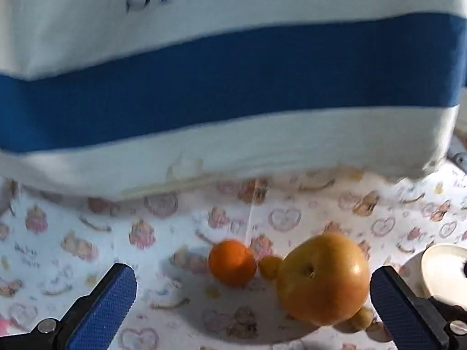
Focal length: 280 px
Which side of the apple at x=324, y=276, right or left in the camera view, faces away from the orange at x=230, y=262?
right
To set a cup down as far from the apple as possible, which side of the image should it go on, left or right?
left
